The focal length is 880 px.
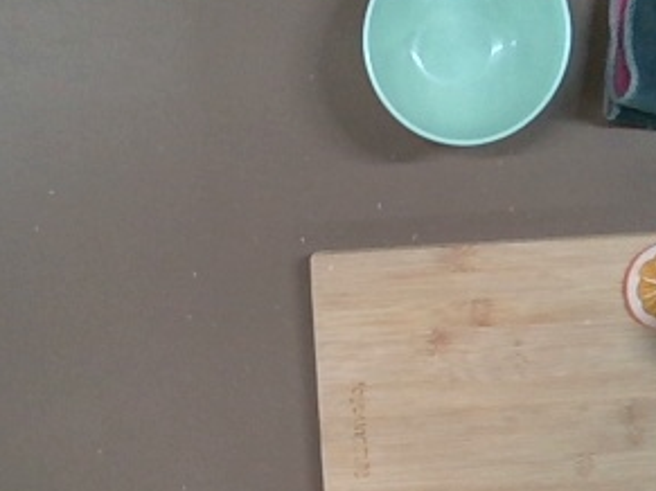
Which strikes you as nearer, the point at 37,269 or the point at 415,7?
the point at 415,7

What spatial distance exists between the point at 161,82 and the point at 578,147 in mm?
272

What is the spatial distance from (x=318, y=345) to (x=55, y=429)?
19.4 centimetres

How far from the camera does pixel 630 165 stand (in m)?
0.58

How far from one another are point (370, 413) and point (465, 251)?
0.12 metres

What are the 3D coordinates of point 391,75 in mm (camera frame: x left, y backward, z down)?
(-38, -545, -103)

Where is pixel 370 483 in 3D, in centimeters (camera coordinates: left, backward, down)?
(-2.9, -58.9, 16.4)

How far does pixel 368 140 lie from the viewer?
574 millimetres

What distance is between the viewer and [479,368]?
579 mm

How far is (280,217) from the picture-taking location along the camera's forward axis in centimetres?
57.9

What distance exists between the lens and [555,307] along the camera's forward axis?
0.57 metres

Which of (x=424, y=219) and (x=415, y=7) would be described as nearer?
(x=415, y=7)

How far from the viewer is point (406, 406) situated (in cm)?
58.2

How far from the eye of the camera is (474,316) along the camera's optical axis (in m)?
0.57

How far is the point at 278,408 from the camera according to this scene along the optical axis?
594mm

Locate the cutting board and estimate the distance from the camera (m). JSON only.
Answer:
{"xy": [557, 408], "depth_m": 0.584}

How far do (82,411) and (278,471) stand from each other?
5.59 inches
